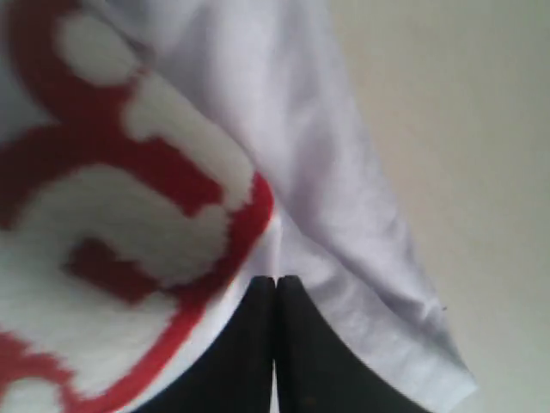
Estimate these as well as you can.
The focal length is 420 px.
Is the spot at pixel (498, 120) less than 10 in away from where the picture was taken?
yes
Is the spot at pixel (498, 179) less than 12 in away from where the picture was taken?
yes
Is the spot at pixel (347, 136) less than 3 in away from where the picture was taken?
no
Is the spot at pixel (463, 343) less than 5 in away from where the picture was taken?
no
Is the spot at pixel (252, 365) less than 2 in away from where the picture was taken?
no
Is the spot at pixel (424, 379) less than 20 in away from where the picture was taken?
yes
